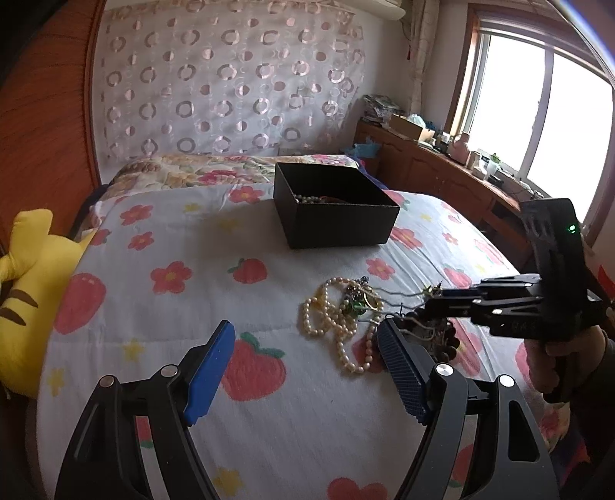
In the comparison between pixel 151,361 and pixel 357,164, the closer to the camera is pixel 151,361.
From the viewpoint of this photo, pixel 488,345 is 190 mm away.
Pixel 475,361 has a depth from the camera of 175 mm.
